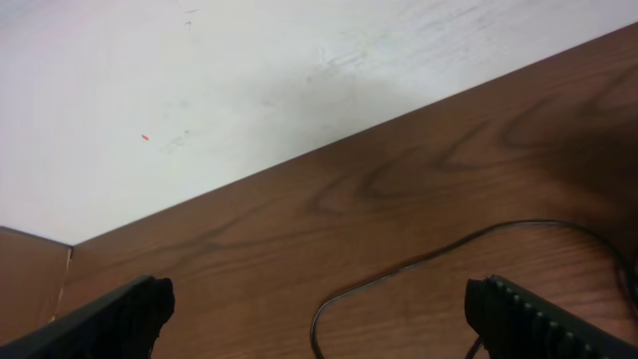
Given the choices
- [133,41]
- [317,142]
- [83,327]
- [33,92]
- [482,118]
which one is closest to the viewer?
[83,327]

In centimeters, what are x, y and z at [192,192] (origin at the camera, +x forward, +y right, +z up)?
(58.5, -23.3, -2.4)

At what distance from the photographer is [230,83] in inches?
15.95

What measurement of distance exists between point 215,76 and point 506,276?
41.6cm

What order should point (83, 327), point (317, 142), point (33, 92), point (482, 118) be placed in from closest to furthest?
1. point (83, 327)
2. point (33, 92)
3. point (482, 118)
4. point (317, 142)

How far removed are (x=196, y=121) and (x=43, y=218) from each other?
37.2cm

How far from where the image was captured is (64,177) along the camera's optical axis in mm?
487

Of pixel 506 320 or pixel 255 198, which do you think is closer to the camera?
pixel 506 320

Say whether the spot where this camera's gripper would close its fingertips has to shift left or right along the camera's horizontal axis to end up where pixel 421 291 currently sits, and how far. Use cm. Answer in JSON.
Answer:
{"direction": "right", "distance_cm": 12.2}

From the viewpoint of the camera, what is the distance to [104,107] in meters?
0.398

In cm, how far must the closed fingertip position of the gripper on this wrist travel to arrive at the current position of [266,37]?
33.6

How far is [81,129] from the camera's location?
1.373 ft

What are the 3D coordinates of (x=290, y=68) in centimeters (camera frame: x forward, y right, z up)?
(40.4, -3.9, 13.9)

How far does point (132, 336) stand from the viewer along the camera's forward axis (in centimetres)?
7.9

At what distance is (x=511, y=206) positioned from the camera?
400 mm

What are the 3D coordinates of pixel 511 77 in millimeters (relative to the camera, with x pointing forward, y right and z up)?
(480, 285, 153)

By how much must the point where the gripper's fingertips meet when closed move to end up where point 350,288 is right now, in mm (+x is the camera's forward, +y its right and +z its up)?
(329, 39, -109)

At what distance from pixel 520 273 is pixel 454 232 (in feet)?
0.275

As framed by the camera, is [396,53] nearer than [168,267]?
Yes

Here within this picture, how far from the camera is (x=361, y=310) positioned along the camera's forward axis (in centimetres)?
40.7

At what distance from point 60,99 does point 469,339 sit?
543 mm

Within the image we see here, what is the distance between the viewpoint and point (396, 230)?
43.8 centimetres

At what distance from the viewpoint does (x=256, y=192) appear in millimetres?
551

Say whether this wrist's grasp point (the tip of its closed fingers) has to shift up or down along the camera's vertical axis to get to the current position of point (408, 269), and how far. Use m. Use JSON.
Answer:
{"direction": "down", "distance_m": 0.080}

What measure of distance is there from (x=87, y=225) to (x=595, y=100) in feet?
2.787

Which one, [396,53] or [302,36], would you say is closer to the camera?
[302,36]

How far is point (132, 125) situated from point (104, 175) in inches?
5.06
